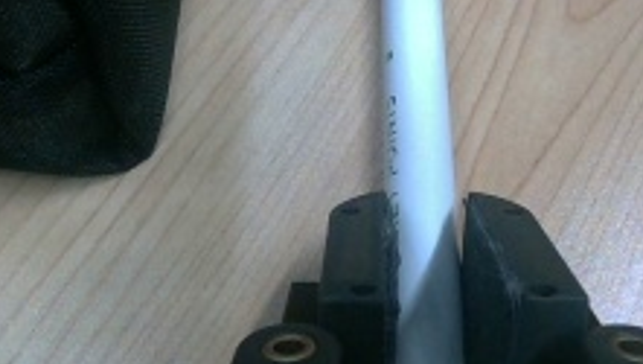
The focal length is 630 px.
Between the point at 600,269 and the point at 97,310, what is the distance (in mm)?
90

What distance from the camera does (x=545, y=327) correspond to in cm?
7.1

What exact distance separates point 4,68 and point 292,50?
0.059m

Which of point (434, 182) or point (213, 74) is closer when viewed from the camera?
point (434, 182)

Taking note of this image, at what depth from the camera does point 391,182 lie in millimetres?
101

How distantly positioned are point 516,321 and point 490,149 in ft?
0.192

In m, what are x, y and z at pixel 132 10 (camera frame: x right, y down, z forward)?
(-0.028, -0.026, 0.099)

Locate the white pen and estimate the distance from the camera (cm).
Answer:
(414, 100), 10.8 cm

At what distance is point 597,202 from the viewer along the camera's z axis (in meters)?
0.118

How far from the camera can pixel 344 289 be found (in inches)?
2.99

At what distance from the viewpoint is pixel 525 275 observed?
0.075m

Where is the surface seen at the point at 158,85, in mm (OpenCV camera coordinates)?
(-28, -17, 115)

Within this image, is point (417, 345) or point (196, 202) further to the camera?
point (196, 202)

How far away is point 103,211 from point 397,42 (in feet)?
0.208

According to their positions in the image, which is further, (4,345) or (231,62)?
(231,62)

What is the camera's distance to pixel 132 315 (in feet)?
0.362

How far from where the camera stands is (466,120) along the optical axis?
0.126 metres

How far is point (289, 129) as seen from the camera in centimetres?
12.7
